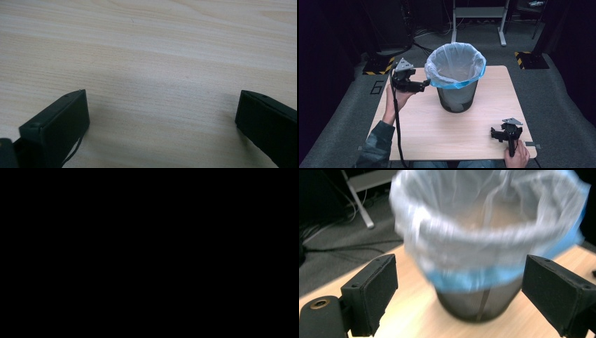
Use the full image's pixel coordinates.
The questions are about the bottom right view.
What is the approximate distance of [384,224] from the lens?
5.542 ft

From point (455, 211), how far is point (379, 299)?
11.95 inches

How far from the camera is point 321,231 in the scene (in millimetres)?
1695

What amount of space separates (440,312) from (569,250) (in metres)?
0.436

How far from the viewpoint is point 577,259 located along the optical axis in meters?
0.472

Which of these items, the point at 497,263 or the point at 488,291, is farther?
the point at 488,291

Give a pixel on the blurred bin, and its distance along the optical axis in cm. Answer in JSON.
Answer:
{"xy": [481, 302], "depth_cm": 26.6}

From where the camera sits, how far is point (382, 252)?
1.418m

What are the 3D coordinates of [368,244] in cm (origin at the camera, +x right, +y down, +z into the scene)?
(-74.0, -9.0, 150.3)

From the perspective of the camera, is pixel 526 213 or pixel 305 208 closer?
pixel 526 213

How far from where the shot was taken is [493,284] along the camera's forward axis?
6.58 inches

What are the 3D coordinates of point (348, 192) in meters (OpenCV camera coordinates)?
(-1.110, -0.687, 1.776)

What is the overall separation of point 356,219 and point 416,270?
1684 millimetres

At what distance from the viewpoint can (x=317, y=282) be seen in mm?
1245

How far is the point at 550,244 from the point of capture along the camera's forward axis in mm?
173

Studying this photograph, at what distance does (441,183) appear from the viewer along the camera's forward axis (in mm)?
298

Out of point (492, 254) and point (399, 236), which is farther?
point (399, 236)

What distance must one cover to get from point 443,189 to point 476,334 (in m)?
0.309
